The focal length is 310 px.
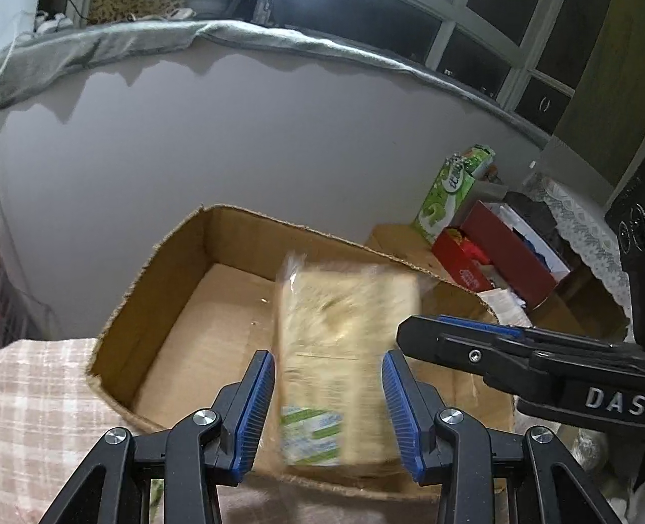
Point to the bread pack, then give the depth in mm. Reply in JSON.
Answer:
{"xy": [341, 341], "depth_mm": 128}

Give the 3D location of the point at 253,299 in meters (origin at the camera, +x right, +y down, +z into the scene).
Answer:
(-0.057, 0.030, 0.253)

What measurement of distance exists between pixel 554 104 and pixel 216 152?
2.080 m

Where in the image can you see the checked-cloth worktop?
[8,396]

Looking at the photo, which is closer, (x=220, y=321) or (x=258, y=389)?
(x=258, y=389)

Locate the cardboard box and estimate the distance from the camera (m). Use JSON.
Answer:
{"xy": [170, 306], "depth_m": 0.209}

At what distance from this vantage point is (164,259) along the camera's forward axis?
0.194 m

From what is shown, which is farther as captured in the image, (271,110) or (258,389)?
(271,110)

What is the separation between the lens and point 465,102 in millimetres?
640

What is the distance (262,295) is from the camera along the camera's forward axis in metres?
0.260

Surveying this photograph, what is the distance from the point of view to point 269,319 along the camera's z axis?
0.244 m

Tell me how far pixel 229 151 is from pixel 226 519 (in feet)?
1.813

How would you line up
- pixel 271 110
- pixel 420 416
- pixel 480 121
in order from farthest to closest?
pixel 480 121 → pixel 271 110 → pixel 420 416

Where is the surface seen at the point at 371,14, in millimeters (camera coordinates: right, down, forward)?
(203, -1083, 1025)

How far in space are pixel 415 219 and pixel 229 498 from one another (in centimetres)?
87.1

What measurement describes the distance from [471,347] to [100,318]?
0.858 metres

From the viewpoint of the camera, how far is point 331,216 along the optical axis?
2.489 ft

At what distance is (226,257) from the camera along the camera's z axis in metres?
0.265

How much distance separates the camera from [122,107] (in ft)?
1.281

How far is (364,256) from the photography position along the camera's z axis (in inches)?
9.65
